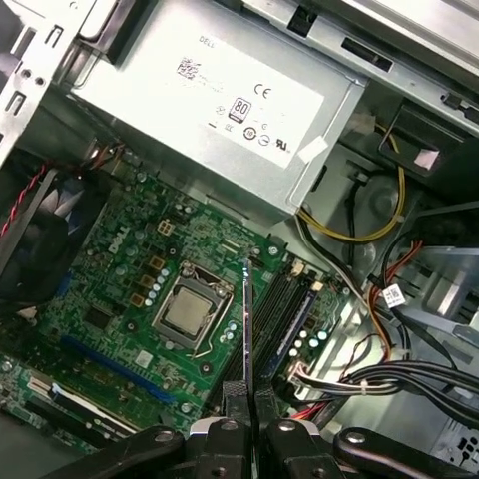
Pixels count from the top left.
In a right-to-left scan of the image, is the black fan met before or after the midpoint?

after

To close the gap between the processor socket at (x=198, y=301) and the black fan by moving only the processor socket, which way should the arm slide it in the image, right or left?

left

